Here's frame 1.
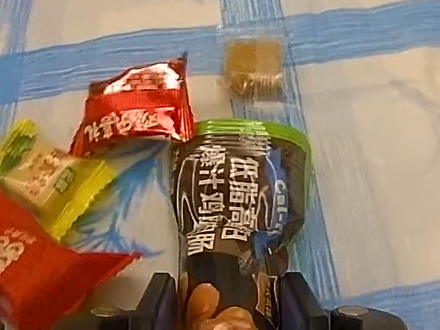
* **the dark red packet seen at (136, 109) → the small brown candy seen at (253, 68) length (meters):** 0.045
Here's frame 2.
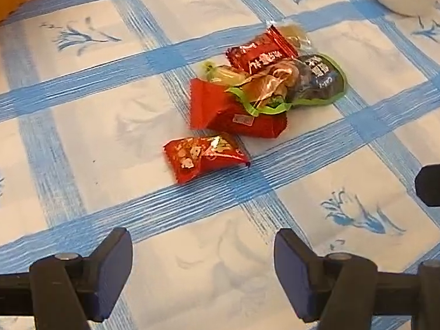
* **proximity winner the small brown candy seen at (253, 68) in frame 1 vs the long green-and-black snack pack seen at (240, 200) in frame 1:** long green-and-black snack pack
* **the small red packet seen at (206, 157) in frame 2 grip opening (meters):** 0.024
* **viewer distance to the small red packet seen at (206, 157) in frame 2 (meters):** 0.259
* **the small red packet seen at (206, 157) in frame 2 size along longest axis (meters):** 0.044
